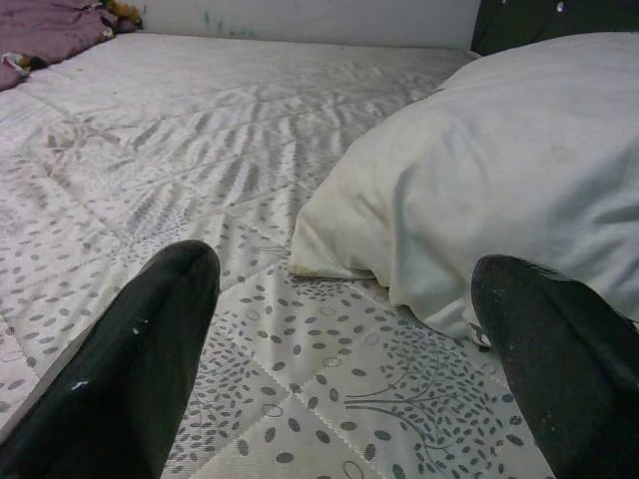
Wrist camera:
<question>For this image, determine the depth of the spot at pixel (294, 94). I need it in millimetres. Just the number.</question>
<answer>785</answer>
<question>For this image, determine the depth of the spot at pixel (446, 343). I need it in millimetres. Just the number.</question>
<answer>285</answer>
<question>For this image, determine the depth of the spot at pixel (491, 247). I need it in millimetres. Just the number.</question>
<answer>240</answer>
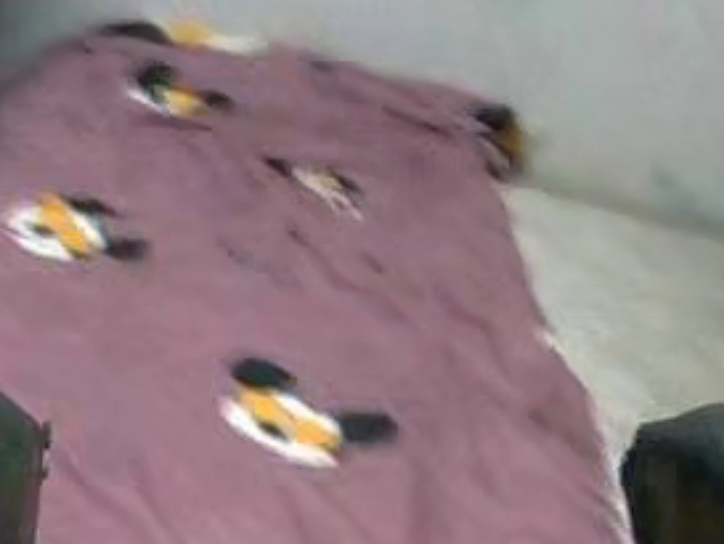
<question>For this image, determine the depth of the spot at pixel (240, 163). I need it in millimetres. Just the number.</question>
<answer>1197</answer>
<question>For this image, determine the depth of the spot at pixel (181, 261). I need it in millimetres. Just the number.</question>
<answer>972</answer>
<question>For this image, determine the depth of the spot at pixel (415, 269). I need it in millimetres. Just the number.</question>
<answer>1091</answer>
